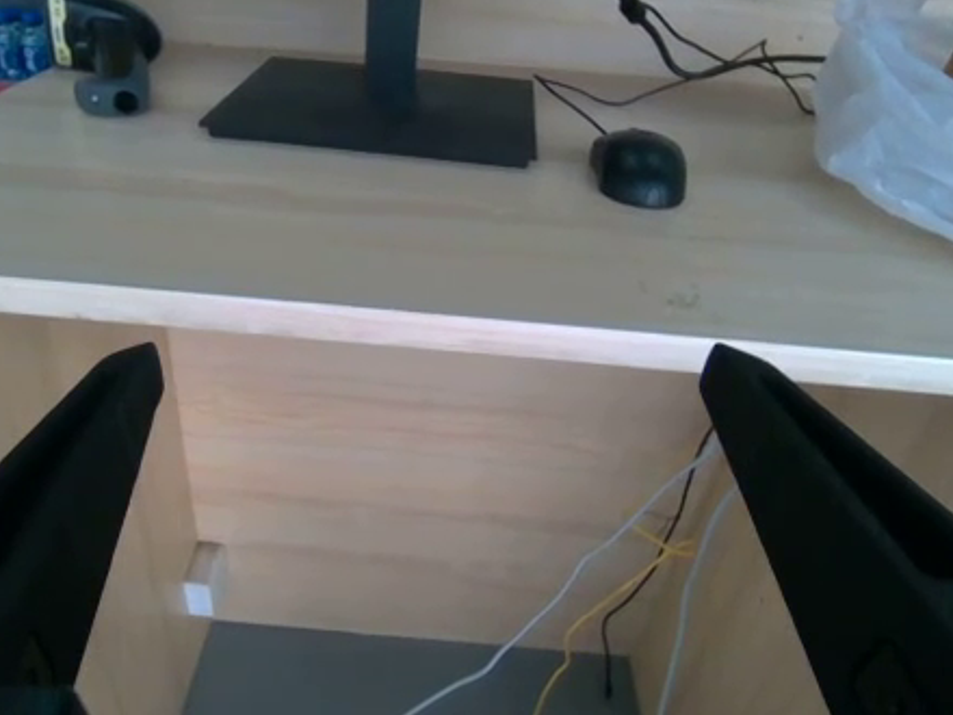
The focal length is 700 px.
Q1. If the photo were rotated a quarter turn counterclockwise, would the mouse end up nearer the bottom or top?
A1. top

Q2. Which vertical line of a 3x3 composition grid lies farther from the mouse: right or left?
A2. left

